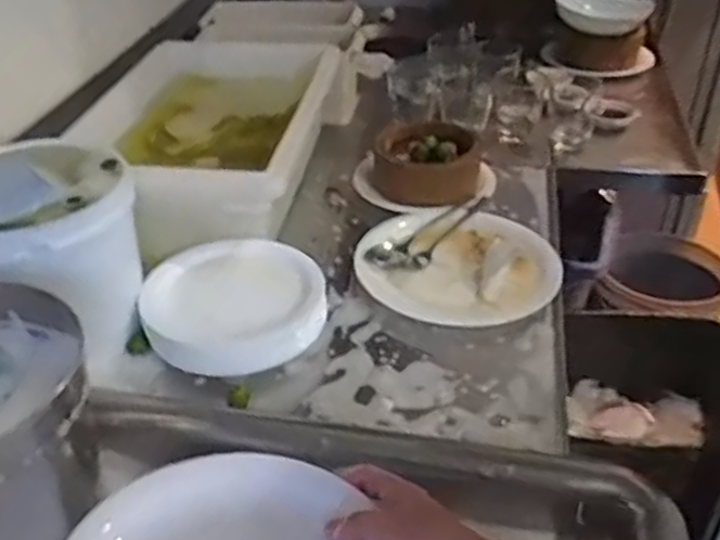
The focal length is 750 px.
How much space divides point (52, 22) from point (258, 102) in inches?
11.74

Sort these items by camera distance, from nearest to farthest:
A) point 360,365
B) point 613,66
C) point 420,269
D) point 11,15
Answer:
point 360,365 → point 420,269 → point 11,15 → point 613,66

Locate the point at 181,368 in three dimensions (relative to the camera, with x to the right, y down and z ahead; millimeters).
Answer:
(-177, 97, 734)

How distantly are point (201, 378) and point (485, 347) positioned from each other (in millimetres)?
289

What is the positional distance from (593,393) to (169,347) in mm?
882

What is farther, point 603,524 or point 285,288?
point 285,288

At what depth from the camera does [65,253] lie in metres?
0.652

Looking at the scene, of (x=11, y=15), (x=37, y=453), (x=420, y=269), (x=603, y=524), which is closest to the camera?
(x=37, y=453)

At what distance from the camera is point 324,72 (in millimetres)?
1090

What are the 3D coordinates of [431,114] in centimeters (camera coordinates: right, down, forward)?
(11.2, -24.6, 119.7)

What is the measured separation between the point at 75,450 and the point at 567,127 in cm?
83.1

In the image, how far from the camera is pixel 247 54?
1.146 meters

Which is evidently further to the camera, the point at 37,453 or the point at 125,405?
the point at 125,405

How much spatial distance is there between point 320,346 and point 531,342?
219 millimetres

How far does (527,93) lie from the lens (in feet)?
3.771

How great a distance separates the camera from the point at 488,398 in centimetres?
71.3

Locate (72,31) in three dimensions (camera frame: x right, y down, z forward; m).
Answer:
(-0.392, -0.324, 1.000)

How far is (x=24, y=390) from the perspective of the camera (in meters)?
0.578

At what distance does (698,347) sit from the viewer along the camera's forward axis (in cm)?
128.6

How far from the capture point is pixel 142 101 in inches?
43.50

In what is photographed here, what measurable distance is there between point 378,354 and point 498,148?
17.76 inches

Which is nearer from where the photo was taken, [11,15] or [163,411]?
[163,411]

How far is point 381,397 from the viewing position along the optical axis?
0.712 m
